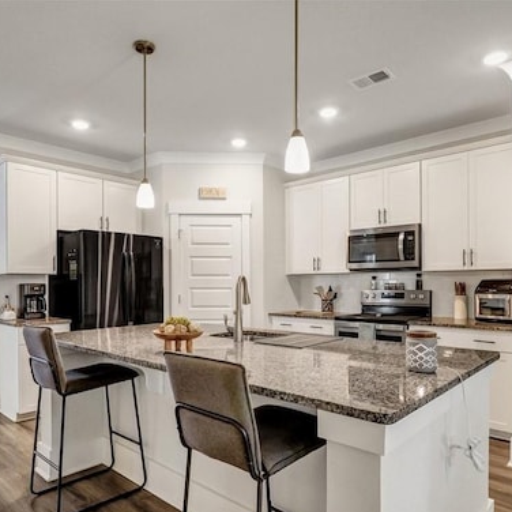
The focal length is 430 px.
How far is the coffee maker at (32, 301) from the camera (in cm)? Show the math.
Edge pixels: (32, 282), (32, 319)
Real span ≈ 36.3 cm
Span in the image = 319 - 282 = 37 px
Depth = focal length * real span / span in the image = 430 * 36.3 / 37 = 421.9 cm
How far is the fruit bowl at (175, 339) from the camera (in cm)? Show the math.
Edge pixels: (153, 332), (202, 333)
Real span ≈ 22.7 cm
Span in the image = sqrt((202 - 153)^2 + (333 - 332)^2) = 49 px
Depth = focal length * real span / span in the image = 430 * 22.7 / 49 = 199.2 cm
